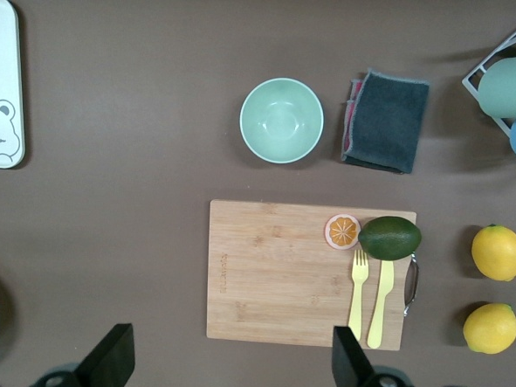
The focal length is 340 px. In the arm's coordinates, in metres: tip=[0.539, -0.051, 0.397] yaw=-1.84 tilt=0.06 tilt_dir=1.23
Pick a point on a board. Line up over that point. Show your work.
Board: at (283, 271)
Where the gripper would land: (263, 221)
Offset right in the image ~ 0.031 m
Offset up in the image ~ -0.083 m
Image right, in the arm's axes = (cos(yaw), sin(yaw)) = (cos(-1.84), sin(-1.84)) = (-0.266, -0.964)
Image up, in the arm's axes = (-sin(yaw), cos(yaw)) = (0.964, -0.266)
Move = offset right * image right + offset up * image up = 0.031 * (-0.266, -0.964) + (-0.083) * (0.964, -0.266) = (-0.088, -0.008) m
Target = tip + move = (0.539, -0.051) + (-0.088, -0.008) = (0.451, -0.059) m
Distance to move = sqrt((-0.088)**2 + (-0.008)**2) = 0.088 m
Lined up already (within 0.02 m)? 0.088 >= 0.02, so no
